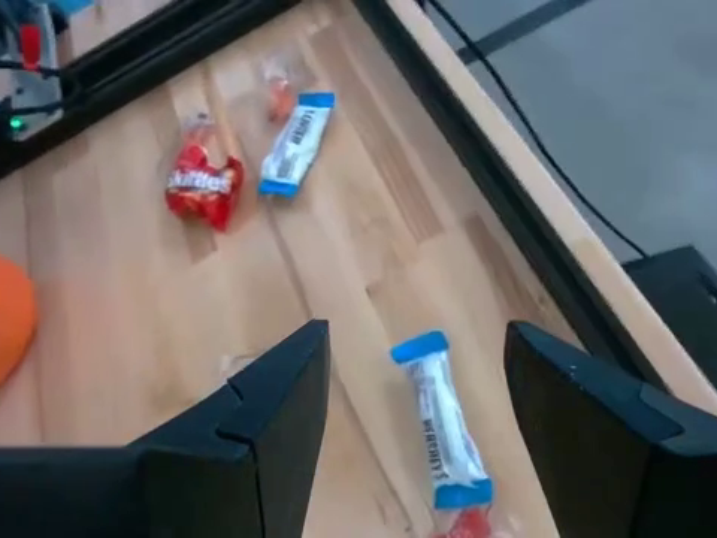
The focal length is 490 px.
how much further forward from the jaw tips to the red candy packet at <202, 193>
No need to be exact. Counting only the direction the gripper points, the red candy packet at <202, 193> is ahead of the jaw tips by 252mm.
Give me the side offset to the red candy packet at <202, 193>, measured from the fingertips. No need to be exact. Compared with the fingertips, the red candy packet at <202, 193> sits off to the side by 143mm left.
